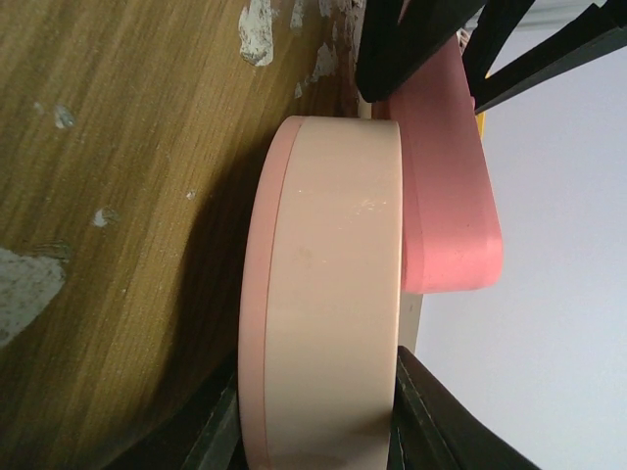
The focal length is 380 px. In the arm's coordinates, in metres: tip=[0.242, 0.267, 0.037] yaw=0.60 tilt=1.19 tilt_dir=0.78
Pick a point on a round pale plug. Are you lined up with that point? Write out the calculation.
Round pale plug: pixel (334, 294)
Where the gripper would land if lowered straight down: (218, 344)
Gap right in the image ≈ -0.012 m (as if seen from straight overhead; perspective puts the point's pixel right of the landing spot)
Gap up in the image ≈ 0.026 m
Image right, in the arm's axes = (cos(yaw), sin(yaw)) = (cos(0.60), sin(0.60)) = (0.825, 0.565)
Image up, in the arm's axes = (-sin(yaw), cos(yaw)) = (-0.565, 0.825)
Move = gap right * image right + gap up * image up = -0.012 * (0.825, 0.565) + 0.026 * (-0.565, 0.825) = (-0.025, 0.015) m
Target = tip + move = (0.242, 0.267) + (-0.025, 0.015) = (0.217, 0.282) m
Length of the move = sqrt((-0.025)^2 + 0.015^2) = 0.029 m
Lined up (within 0.02 m)? 0.029 >= 0.02, so no
